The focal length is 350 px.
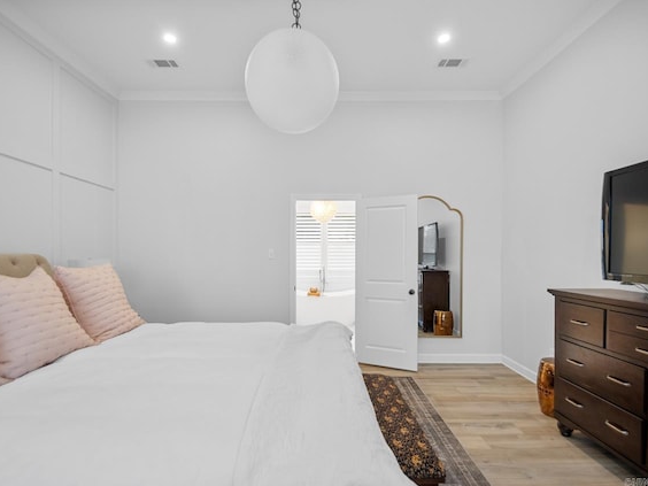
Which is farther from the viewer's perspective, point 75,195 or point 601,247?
point 75,195

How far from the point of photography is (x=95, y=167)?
138 inches

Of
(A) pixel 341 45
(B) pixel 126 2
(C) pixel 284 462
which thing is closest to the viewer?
(C) pixel 284 462

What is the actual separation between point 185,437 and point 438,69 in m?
3.67

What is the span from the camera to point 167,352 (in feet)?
5.88

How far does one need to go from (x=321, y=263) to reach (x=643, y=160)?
4605mm

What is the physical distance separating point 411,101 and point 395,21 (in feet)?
4.50

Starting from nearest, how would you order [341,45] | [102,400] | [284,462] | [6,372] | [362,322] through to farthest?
[284,462]
[102,400]
[6,372]
[341,45]
[362,322]

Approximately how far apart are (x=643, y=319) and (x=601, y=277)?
0.87 meters

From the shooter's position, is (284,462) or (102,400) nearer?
(284,462)

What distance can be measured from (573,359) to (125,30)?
404 cm

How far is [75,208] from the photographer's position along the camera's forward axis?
126 inches

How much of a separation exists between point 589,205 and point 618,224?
0.62 meters

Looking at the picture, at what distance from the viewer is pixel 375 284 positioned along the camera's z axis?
387 cm

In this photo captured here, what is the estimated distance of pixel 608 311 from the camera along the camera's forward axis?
2014mm

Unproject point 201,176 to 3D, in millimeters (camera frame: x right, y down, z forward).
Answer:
(-1381, -750, 3908)

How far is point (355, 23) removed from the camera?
270 centimetres

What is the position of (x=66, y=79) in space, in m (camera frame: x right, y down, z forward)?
(-2.32, -1.46, 3.08)

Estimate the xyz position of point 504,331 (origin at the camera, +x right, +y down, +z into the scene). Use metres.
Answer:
(2.00, 0.98, 3.92)

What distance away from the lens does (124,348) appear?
183 cm

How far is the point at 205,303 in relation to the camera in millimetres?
3877

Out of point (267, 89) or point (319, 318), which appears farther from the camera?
point (319, 318)

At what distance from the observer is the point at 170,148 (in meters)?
3.90
